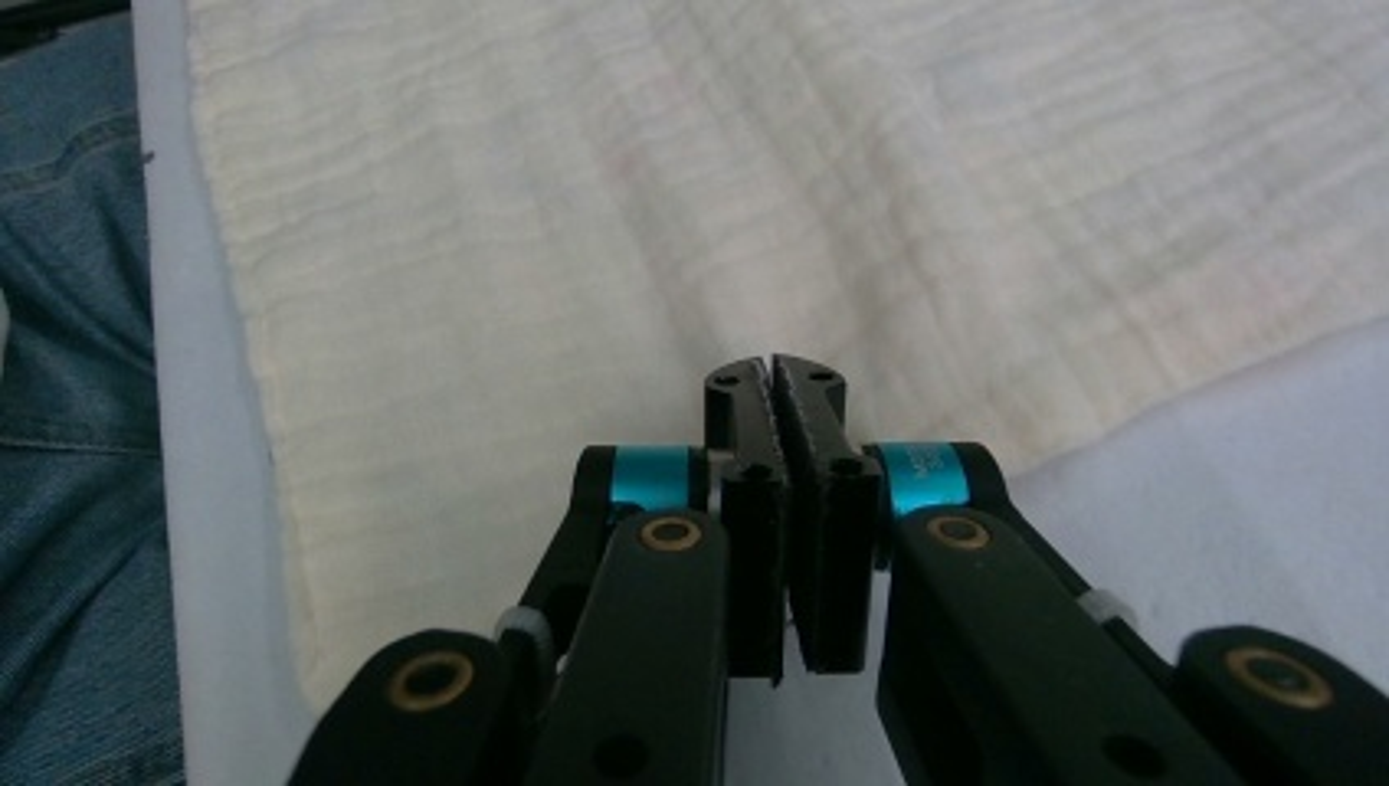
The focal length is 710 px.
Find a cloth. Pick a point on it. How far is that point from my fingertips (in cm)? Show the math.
Where the fingertips would meet: pixel (749, 433), depth: about 11.2 cm
Cloth: pixel (656, 211), depth: about 13.4 cm
Forward = object depth - fingertip depth = 13.4 - 11.2 = 2.2 cm
Right of the fingertips: about -1.6 cm
Down from the fingertips: about -4.1 cm
Distance = sqrt(forward^2 + right^2 + down^2) = sqrt(2.2^2 + (-1.6)^2 + (-4.1)^2) = 4.9 cm
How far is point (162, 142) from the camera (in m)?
0.154
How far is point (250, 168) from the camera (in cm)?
14.8
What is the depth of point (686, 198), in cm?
13.5
